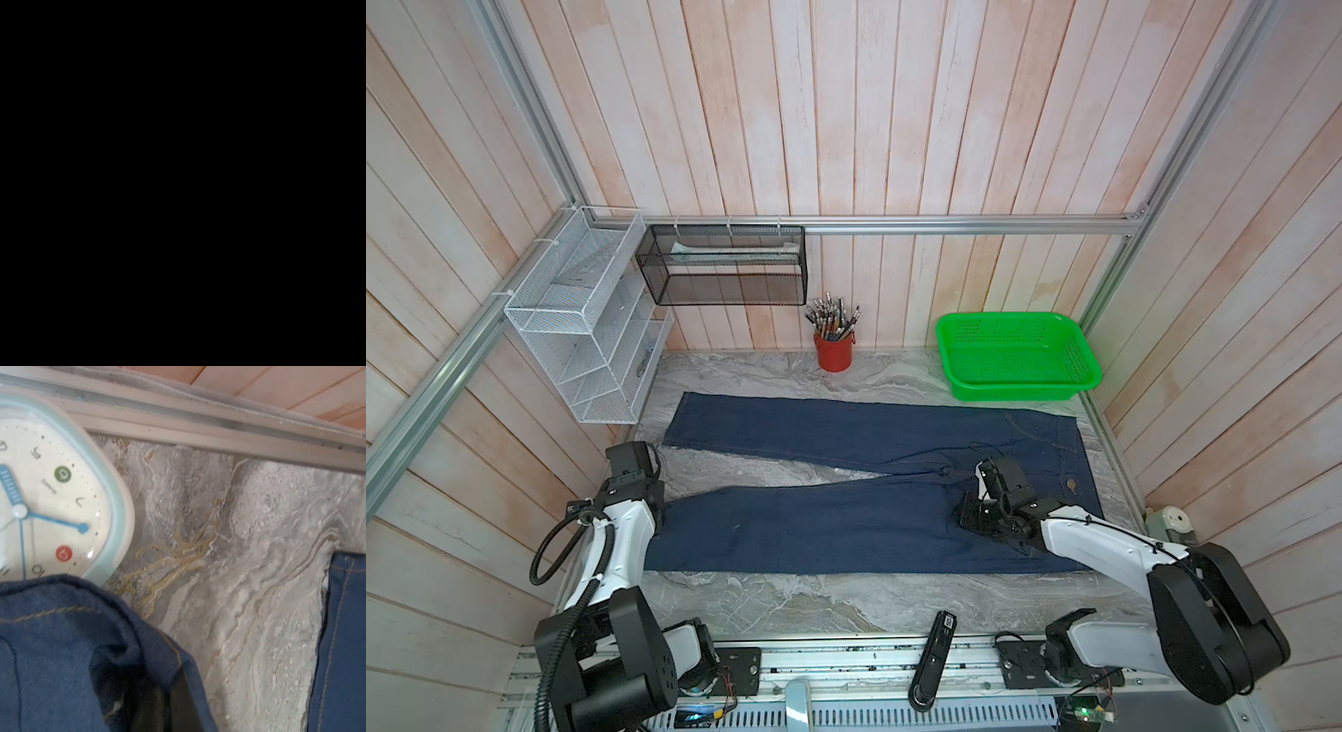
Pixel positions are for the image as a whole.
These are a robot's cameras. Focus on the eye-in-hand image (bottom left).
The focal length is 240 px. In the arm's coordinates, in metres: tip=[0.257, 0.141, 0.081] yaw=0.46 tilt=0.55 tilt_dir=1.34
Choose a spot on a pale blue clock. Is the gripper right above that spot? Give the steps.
Pale blue clock: pixel (0, 498)
Where the gripper would land: (124, 615)
Error right in the image ≈ -0.063 m
Error up in the image ≈ 0.069 m
Image right, in the arm's axes = (cos(yaw), sin(yaw)) = (cos(0.46), sin(0.46)) = (0.896, 0.444)
Image up, in the arm's axes = (-sin(yaw), cos(yaw)) = (-0.444, 0.896)
Move = error right × image right + error up × image up = -0.063 × (0.896, 0.444) + 0.069 × (-0.444, 0.896) = (-0.087, 0.034) m
New position = tip + move = (0.257, 0.141) + (-0.087, 0.034) = (0.170, 0.175) m
Length of the move = √((-0.087)² + 0.034²) = 0.093 m
Lined up (within 0.02 m)? 0.093 ≥ 0.02, so no
